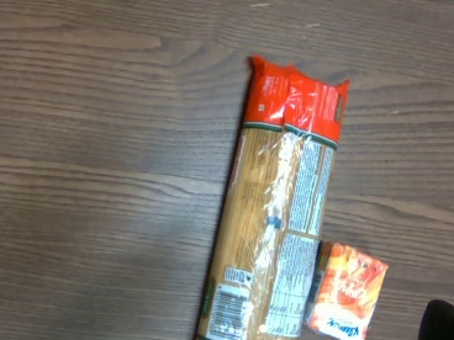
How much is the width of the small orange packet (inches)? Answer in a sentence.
That'd be about 2.2 inches.

